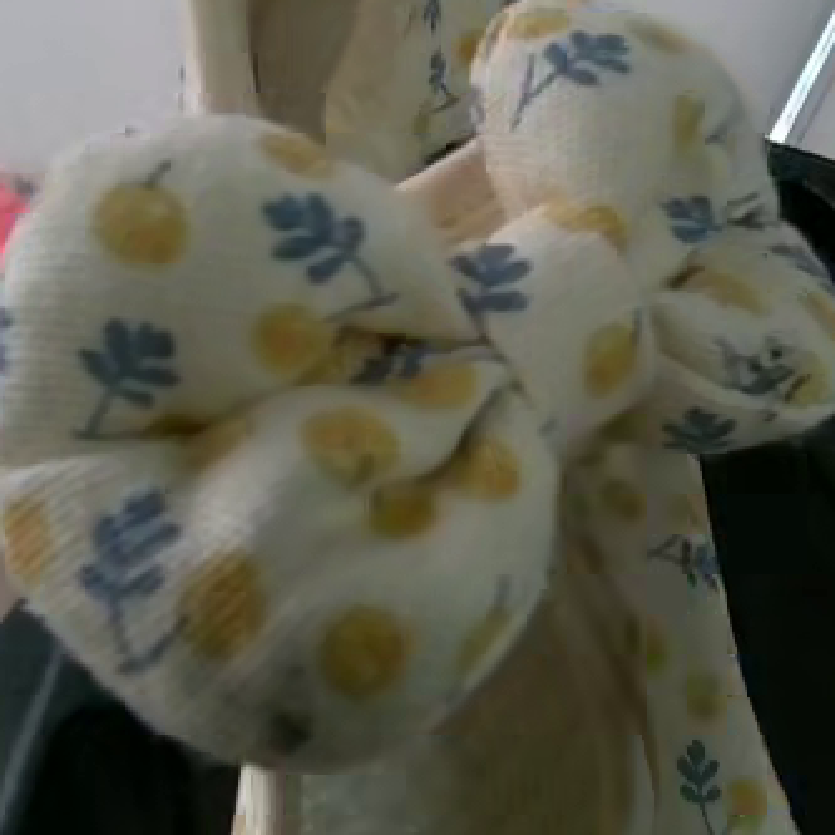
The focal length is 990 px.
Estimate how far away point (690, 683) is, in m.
0.09
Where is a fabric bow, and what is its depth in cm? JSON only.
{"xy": [282, 417], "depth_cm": 5.8}
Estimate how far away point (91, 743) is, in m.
0.06
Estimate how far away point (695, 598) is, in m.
0.08
